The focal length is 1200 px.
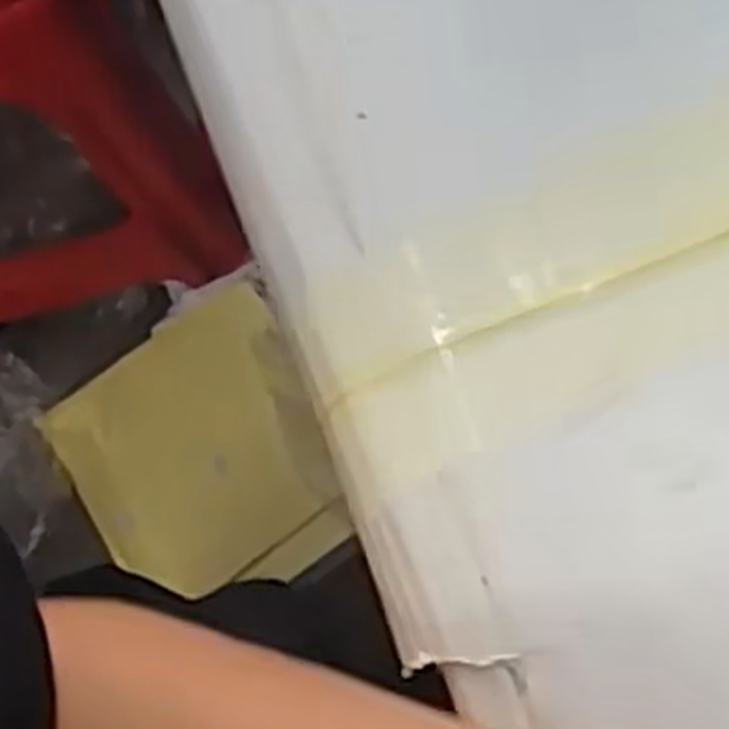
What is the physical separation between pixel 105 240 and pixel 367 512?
0.891 meters

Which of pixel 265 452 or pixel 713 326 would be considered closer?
pixel 713 326

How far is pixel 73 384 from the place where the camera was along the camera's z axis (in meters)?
1.233

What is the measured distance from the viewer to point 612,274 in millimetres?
351

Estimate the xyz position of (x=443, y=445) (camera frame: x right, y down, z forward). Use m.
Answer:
(0.023, 0.022, 0.340)

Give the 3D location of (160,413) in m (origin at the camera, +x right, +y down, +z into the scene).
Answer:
(-0.194, 0.044, 1.199)

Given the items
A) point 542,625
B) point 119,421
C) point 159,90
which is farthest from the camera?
point 119,421

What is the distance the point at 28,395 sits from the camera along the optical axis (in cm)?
123.3

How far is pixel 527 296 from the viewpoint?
1.166 feet

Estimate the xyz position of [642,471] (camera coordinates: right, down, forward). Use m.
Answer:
(0.077, 0.029, 0.333)

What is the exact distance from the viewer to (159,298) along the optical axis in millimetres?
1257

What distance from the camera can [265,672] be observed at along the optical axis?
33.1 cm

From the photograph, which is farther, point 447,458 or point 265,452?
point 265,452

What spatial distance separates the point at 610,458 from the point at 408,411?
59mm

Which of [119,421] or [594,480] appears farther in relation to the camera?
[119,421]

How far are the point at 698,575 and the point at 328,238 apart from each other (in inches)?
5.86

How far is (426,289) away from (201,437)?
2.721ft

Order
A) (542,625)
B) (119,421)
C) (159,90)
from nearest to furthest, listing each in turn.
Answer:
(542,625) < (159,90) < (119,421)

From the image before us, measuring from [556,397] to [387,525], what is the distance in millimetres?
59

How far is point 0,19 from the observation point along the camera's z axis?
891 mm

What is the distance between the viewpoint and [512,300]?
356 millimetres

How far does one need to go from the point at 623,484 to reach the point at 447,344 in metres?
0.065

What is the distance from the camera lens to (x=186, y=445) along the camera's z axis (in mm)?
1175
